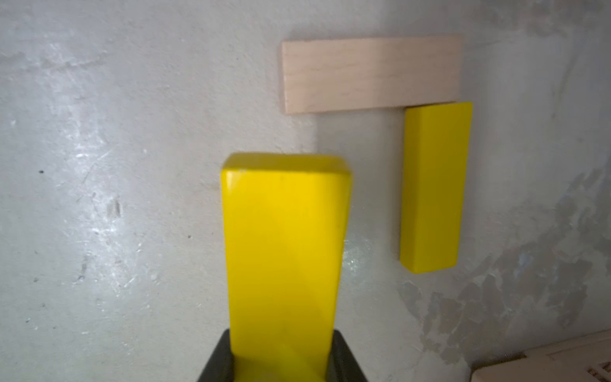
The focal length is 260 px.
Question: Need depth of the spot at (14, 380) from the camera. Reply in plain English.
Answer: That's 0.130 meters.

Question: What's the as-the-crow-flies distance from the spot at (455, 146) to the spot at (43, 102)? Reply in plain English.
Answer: Estimated: 0.201 meters.

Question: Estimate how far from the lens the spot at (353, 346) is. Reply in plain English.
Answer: I'd say 0.186 meters.

